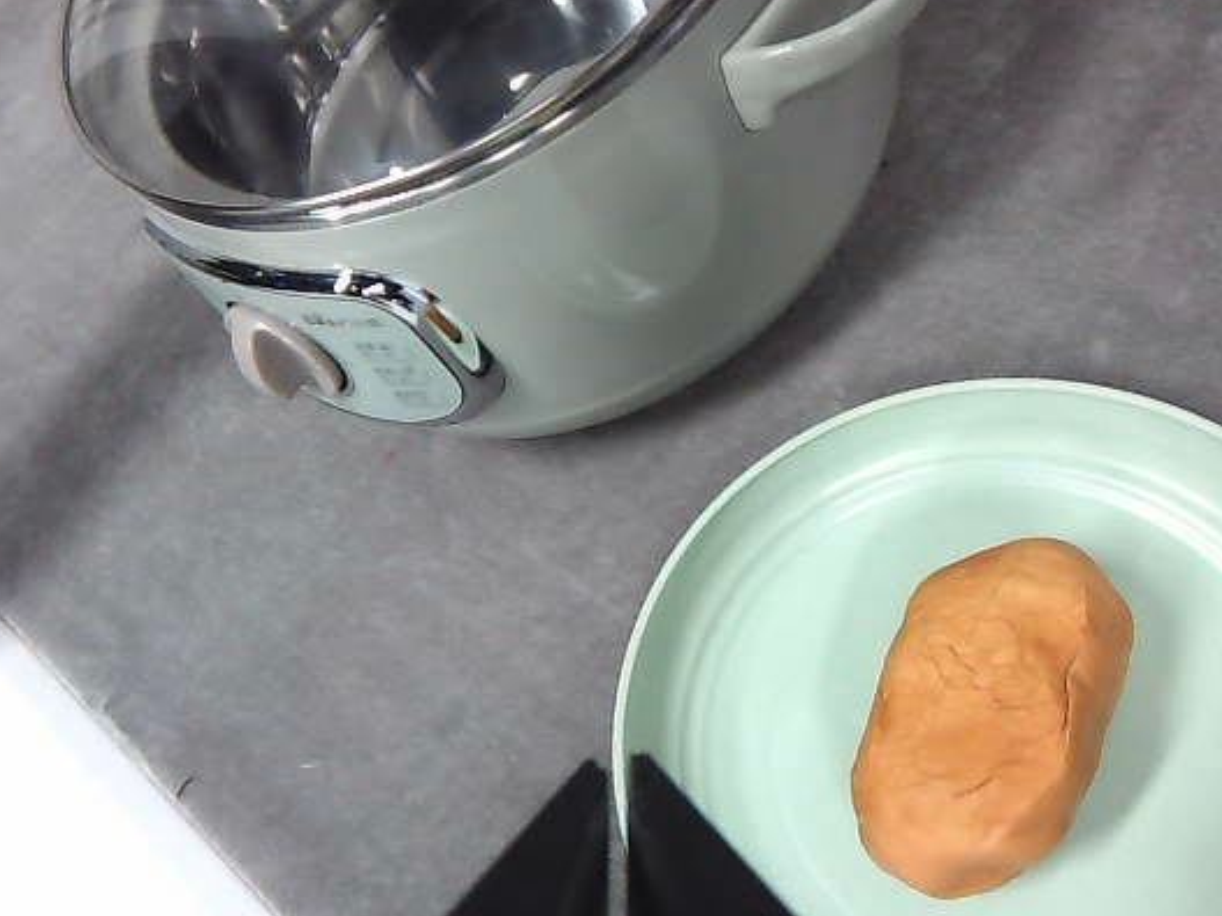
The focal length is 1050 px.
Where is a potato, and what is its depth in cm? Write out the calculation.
Pixel: (1007, 659)
Edge pixels: (934, 895), (1045, 539)
Size in pixels = √((1045 − 934)² + (895 − 539)²) = 373 px
Real size ≈ 8.8 cm
Distance from the camera = focal length × real size ÷ size in pixels = 1050 × 8.8 ÷ 373 = 24.8 cm
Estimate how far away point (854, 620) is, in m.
0.311
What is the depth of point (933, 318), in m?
0.344
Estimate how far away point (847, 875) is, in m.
0.285
